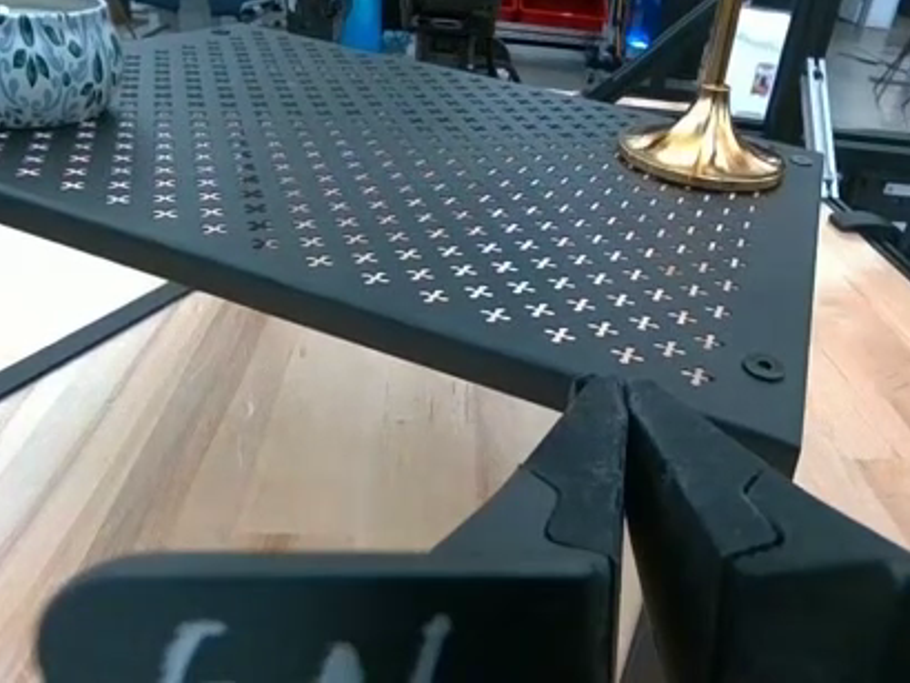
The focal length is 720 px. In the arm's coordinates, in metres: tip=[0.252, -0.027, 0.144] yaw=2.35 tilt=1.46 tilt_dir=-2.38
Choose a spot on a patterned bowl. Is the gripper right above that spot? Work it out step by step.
Patterned bowl: pixel (1, 47)
Going straight down, the gripper lands: below the picture
Error right in the picture ≈ -0.177 m
Error up in the picture ≈ 0.128 m
Picture right, in the arm's axes = (cos(yaw), sin(yaw)) = (cos(2.35), sin(2.35)) = (-0.703, 0.711)
Picture up, in the arm's axes = (-sin(yaw), cos(yaw)) = (-0.711, -0.703)
Move = error right × picture right + error up × picture up = -0.177 × (-0.703, 0.711) + 0.128 × (-0.711, -0.703) = (0.033, -0.216) m
Goal = tip + move = (0.252, -0.027) + (0.033, -0.216) = (0.285, -0.243) m
Distance to move = √(0.033² + (-0.216)²) = 0.219 m
Lined up (within 0.02 m)? 0.219 ≥ 0.02, so no
